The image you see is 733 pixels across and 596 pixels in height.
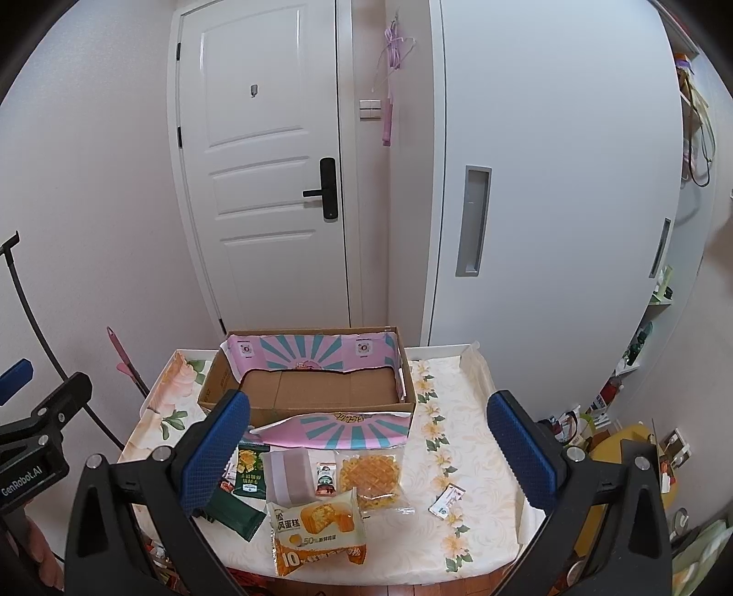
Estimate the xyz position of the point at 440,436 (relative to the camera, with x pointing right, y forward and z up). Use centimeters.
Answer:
(11.7, 41.2, -19.8)

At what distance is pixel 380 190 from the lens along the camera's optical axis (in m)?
1.12

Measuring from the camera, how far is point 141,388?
596mm

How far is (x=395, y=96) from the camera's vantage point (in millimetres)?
588

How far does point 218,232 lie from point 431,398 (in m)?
1.23

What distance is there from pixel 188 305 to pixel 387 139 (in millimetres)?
1196

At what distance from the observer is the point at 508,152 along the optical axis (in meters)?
0.36

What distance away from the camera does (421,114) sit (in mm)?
395

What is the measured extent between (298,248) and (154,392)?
0.96m

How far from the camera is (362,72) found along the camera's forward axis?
82.5 cm

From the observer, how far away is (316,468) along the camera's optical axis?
0.37 metres

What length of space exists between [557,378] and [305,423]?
749 millimetres

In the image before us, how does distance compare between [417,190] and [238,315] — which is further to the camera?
[238,315]

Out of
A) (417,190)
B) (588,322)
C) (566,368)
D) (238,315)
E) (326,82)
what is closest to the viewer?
(417,190)

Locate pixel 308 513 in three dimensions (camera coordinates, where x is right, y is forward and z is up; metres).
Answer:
(-0.070, 0.267, -0.238)

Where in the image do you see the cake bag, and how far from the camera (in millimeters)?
(316, 523), 256 millimeters

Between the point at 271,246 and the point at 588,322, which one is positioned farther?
the point at 271,246

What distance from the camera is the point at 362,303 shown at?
4.743 ft
